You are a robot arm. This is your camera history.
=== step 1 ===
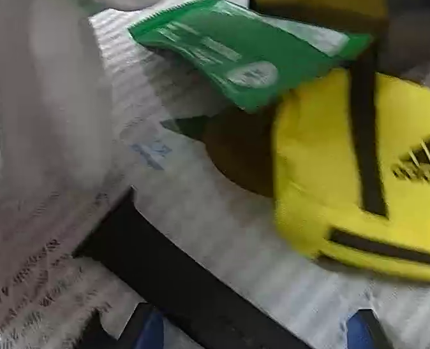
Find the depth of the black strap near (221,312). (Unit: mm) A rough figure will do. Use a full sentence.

In camera coordinates, the black strap near (221,312) has a depth of 119 mm.

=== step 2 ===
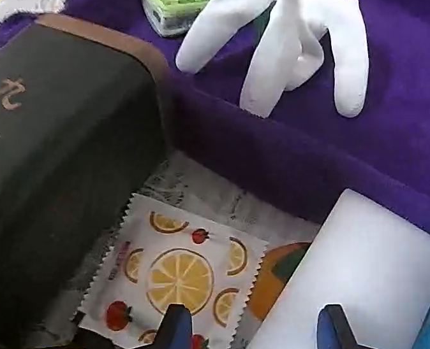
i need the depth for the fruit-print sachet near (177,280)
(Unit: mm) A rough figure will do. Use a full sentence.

Seen from the camera, the fruit-print sachet near (177,280) lies at a depth of 153 mm.

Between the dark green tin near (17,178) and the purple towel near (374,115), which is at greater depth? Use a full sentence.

Of the dark green tin near (17,178) and the purple towel near (374,115), the more remote from the camera is the purple towel.

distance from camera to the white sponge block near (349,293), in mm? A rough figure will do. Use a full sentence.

Looking through the camera, the white sponge block near (349,293) is about 119 mm away.

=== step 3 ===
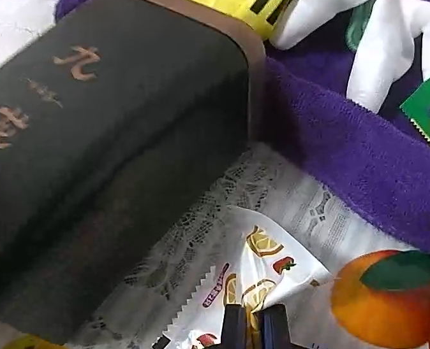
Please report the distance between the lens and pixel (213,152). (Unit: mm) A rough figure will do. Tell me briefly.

Pixel (213,152) appears at a camera distance of 140 mm.

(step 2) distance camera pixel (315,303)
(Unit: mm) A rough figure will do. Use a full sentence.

From where the picture was taken, pixel (315,303) is about 118 mm away.

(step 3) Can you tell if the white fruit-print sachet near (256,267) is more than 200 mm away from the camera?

nope

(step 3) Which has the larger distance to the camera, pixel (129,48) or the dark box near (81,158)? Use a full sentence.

Of pixel (129,48) and the dark box near (81,158), the camera is farther from pixel (129,48).

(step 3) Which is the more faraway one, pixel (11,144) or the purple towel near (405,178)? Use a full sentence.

Ranking pixel (11,144) and the purple towel near (405,178) by depth, the farther comes out as the purple towel near (405,178).

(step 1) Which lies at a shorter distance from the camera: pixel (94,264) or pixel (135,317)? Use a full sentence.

The nearer to the camera, of pixel (94,264) and pixel (135,317), is pixel (135,317).

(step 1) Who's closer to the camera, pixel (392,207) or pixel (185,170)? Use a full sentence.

Comparing how far pixel (392,207) and pixel (185,170) are from the camera, the nearer is pixel (392,207).

